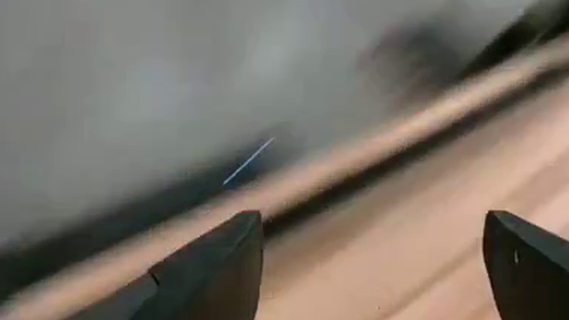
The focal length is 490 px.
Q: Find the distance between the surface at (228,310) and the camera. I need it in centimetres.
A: 8.4 cm.
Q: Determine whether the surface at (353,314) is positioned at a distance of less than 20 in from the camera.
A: yes
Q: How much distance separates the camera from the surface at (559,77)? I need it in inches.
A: The depth is 23.6 in.
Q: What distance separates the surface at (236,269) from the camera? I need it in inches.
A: Roughly 3.4 in from the viewpoint.
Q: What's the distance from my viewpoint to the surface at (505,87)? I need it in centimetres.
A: The camera is 55.9 cm from the surface at (505,87).
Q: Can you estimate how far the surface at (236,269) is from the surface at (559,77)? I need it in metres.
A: About 0.644 m apart.
